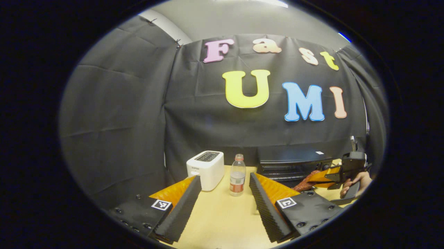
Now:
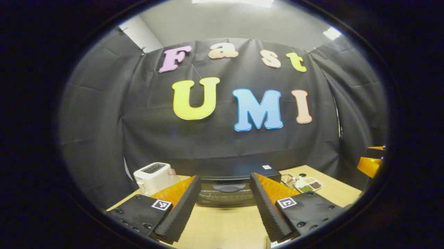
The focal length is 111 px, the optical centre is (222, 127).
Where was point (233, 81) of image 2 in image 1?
[280, 75]
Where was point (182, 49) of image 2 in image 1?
[224, 42]
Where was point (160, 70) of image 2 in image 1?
[205, 60]
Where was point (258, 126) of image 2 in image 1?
[304, 118]
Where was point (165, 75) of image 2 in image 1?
[211, 65]
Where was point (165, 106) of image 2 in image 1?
[216, 94]
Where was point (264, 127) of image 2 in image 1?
[309, 118]
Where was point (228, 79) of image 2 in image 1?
[276, 72]
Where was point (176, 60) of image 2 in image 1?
[220, 51]
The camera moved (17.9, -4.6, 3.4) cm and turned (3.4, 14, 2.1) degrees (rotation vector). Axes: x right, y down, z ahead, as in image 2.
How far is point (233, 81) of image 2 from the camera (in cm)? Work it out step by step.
Same point in image 1: (280, 75)
Lens distortion: too large to triangulate
Depth ≈ 75.7 cm
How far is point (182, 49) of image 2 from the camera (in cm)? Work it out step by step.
Same point in image 1: (224, 42)
Lens distortion: too large to triangulate
Depth ≈ 77.2 cm
